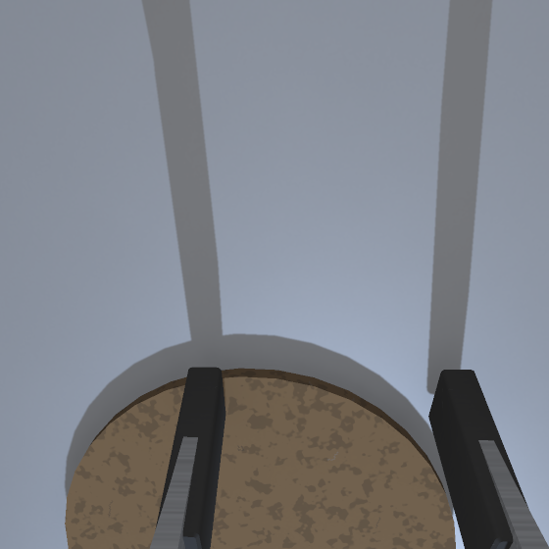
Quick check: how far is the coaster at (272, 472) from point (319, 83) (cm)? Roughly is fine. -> 9 centimetres
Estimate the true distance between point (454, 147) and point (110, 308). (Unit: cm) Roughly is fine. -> 8 centimetres
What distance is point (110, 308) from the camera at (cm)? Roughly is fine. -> 11 centimetres
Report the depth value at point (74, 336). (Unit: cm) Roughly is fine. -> 12 centimetres
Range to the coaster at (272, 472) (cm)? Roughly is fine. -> 12 centimetres
